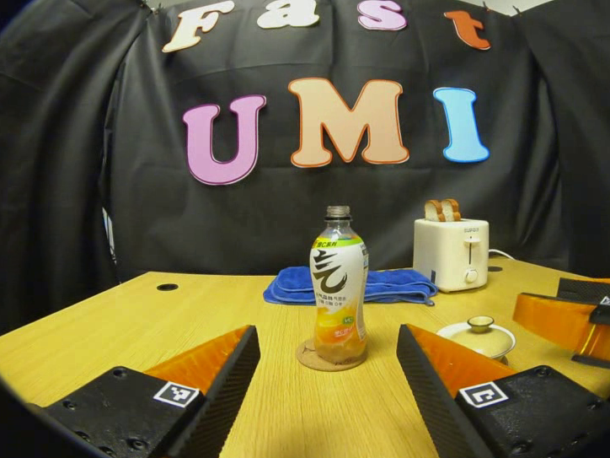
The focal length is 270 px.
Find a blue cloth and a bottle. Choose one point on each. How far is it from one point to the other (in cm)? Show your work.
Blue cloth: pixel (400, 284), depth ≈ 51.0 cm
Bottle: pixel (336, 256), depth ≈ 25.5 cm
Offset across the image ≈ 17.8 cm
Depth offset = 51.0 - 25.5 = 25.5 cm
Distance = √(offset across the image² + depth offset²) = √(17.8² + 25.5²) = 31.1 cm
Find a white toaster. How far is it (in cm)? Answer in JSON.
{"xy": [449, 242], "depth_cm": 49.4}
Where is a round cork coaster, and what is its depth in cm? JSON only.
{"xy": [307, 353], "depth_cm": 29.6}
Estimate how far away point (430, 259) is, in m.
0.54
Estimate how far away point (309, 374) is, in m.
0.26
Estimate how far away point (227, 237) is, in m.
0.76
